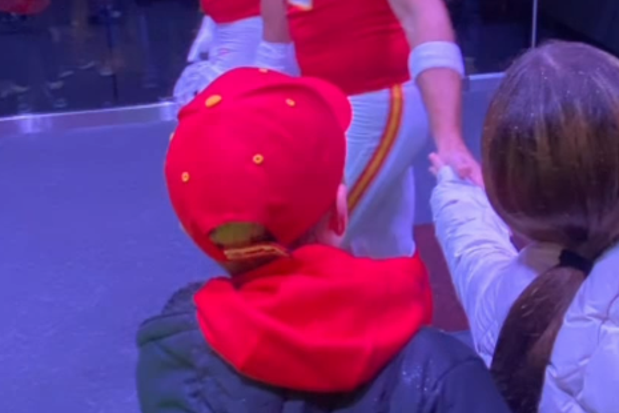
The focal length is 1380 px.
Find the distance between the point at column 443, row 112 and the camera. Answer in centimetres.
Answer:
231.2 centimetres
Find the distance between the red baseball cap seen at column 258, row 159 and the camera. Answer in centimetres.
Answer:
149.0 centimetres
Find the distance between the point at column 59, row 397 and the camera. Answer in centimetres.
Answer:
320.9 centimetres
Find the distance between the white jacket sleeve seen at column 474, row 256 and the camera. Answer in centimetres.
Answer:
183.8 centimetres
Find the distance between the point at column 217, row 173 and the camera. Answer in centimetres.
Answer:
149.0 centimetres
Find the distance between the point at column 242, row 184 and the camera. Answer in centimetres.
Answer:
148.5 centimetres
